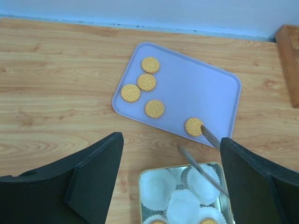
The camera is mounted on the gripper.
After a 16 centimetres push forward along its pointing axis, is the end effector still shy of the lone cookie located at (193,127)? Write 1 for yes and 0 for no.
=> 1
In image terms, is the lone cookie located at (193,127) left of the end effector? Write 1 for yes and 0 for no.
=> 0
